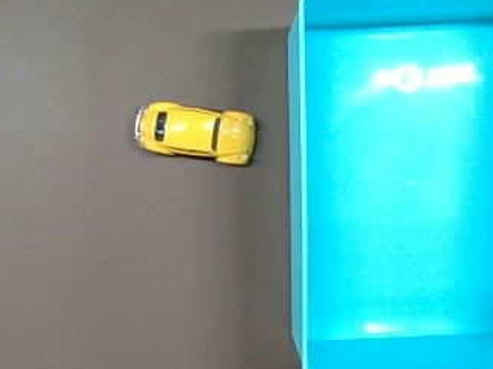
Say the depth of the turquoise bin.
1. 56 cm 2. 120 cm 3. 38 cm 4. 82 cm
-> 1
For a two-finger grasp, how wide is the yellow beetle car?
1. 8 cm 2. 16 cm 3. 4 cm
-> 3
How long is the yellow beetle car, as best you can tell?
1. 5 cm 2. 23 cm 3. 11 cm 4. 3 cm
-> 3
What is the depth value of the yellow beetle car?
1. 25 cm 2. 12 cm 3. 113 cm 4. 53 cm
-> 4
